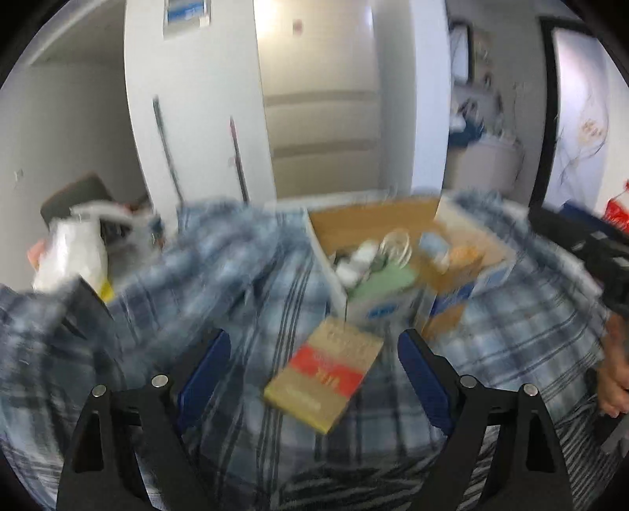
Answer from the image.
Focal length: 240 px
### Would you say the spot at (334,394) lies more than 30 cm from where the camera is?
Nope.

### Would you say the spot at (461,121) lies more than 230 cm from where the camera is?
Nope.

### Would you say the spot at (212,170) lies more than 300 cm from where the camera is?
Nope.

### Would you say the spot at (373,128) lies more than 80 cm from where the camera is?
Yep.

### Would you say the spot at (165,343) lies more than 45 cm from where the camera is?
Nope.

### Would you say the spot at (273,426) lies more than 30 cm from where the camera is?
Nope.

